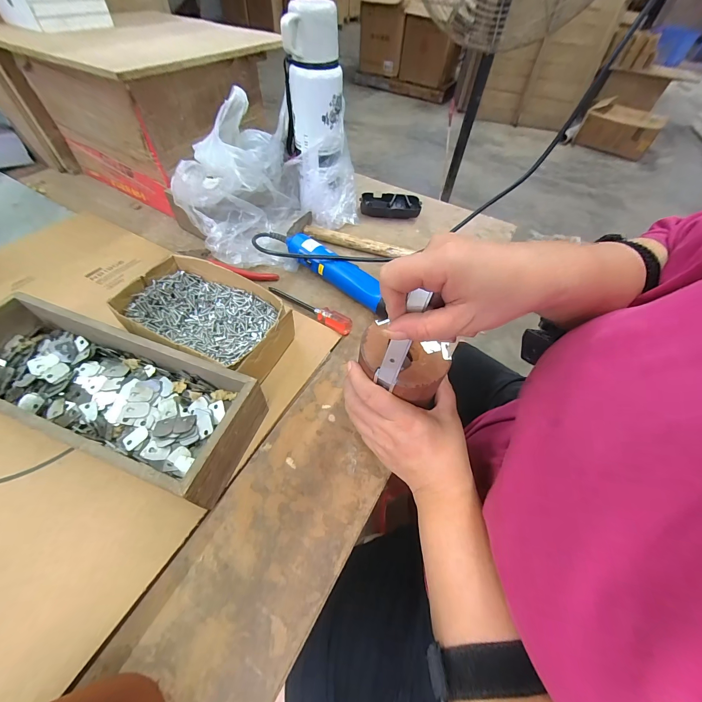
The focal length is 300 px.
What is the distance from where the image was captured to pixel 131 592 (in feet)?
0.723

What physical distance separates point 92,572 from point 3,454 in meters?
0.149

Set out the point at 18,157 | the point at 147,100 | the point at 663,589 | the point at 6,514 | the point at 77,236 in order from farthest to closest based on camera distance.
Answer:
the point at 18,157 > the point at 77,236 > the point at 147,100 > the point at 6,514 > the point at 663,589

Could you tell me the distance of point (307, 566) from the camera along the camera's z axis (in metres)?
0.246

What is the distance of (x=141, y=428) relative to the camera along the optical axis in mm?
262

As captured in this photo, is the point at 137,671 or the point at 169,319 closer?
the point at 137,671

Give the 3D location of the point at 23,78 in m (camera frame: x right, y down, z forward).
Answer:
(-0.515, -0.428, 0.471)

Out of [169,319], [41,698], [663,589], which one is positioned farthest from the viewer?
[169,319]

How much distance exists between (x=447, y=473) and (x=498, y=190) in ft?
8.092

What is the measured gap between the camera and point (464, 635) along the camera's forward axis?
18.3 cm

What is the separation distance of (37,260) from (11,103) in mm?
346

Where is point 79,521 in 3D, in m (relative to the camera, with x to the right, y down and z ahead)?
(-0.222, 0.139, 0.244)

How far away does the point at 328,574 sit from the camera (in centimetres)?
24.3

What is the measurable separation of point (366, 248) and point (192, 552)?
0.439 meters

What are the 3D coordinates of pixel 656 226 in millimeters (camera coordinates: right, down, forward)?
(262, -107, 257)

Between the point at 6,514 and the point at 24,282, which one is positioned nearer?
the point at 6,514

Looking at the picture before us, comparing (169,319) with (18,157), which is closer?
(169,319)

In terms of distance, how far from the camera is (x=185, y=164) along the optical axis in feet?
1.163

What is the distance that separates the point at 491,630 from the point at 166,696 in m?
0.219

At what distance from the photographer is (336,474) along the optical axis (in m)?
0.291

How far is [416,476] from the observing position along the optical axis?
249 millimetres

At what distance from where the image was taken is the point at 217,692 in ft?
0.665

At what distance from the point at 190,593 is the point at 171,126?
1.824 ft
